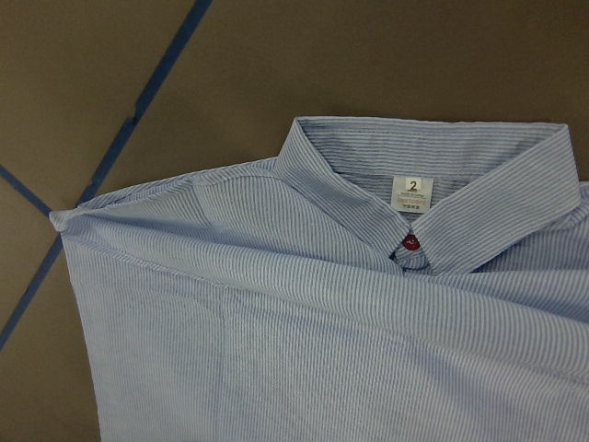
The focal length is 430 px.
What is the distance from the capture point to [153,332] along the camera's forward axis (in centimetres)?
36.2

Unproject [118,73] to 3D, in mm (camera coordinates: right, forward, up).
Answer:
(-130, 311, 107)

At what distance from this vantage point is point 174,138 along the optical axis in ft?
1.028

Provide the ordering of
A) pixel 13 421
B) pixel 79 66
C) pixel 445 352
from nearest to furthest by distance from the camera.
pixel 445 352, pixel 79 66, pixel 13 421

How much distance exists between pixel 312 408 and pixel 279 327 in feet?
0.227

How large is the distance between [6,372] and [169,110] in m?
0.353

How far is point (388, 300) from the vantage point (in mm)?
265

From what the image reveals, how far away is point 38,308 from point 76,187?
13.7cm

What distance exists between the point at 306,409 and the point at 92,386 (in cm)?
22.4

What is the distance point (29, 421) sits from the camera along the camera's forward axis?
0.465 m

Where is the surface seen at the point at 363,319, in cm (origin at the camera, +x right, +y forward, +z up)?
(4.4, 27.7, -6.5)

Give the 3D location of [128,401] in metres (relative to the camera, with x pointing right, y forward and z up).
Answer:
(-0.156, 0.396, -0.169)

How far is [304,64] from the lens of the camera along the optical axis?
0.277 metres

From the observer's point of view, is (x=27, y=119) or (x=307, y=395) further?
(x=27, y=119)

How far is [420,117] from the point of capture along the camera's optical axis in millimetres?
264

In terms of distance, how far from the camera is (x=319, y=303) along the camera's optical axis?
0.941ft

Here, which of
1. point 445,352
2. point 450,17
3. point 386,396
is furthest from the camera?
point 386,396

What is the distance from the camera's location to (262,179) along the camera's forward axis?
0.295 metres

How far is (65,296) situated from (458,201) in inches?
13.53

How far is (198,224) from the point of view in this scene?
12.55 inches

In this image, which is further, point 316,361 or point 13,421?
point 13,421

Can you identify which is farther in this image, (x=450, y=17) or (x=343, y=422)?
(x=343, y=422)

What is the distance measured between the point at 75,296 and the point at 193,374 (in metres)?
0.130
